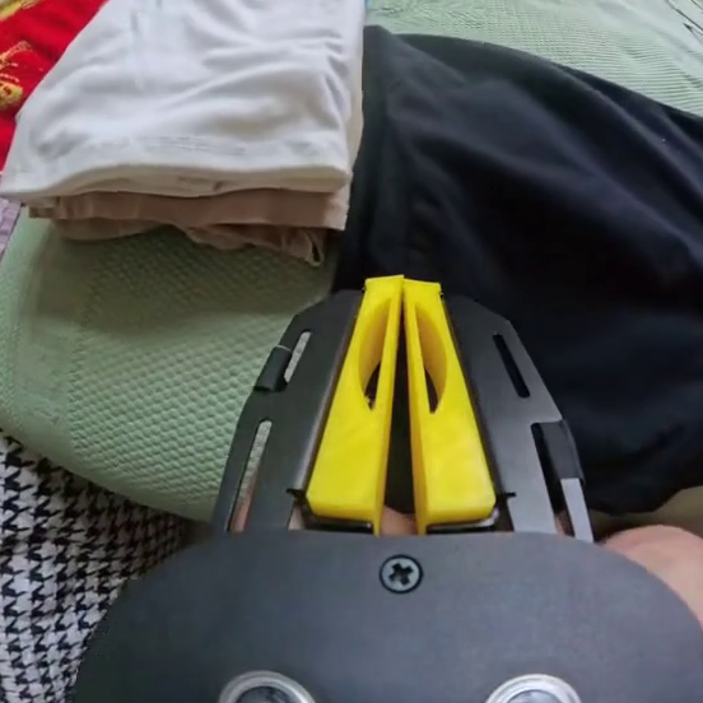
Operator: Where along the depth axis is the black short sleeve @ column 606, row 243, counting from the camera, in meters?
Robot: Its depth is about 0.225 m.
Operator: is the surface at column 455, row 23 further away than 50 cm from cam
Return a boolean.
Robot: false
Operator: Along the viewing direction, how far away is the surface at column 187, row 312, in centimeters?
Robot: I'd estimate 26.1 cm.
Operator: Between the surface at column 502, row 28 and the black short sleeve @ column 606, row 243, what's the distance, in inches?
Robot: 12.3 in or so.
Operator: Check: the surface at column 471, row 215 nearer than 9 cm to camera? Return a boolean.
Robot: false
